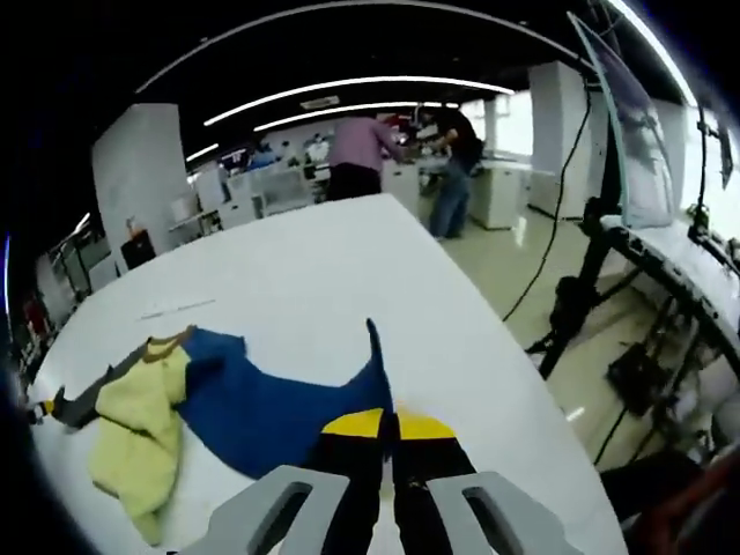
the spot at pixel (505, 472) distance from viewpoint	0.5 ft
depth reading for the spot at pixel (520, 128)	10.4 ft
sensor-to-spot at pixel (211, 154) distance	12.5 ft
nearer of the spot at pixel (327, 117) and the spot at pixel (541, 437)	The spot at pixel (541, 437)
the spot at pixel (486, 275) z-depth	6.1 ft
